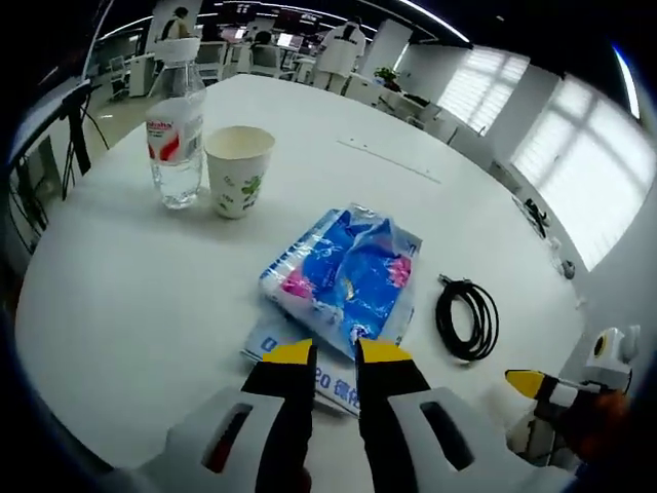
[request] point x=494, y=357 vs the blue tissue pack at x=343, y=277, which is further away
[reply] point x=494, y=357
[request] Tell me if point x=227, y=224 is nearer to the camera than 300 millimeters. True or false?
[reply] true
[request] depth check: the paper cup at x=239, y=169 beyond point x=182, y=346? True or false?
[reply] true
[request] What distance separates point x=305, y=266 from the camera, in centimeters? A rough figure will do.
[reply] 19 centimeters
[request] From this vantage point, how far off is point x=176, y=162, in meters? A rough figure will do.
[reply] 0.15 meters
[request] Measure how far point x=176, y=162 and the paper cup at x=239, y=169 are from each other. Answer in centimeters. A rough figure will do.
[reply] 7 centimeters
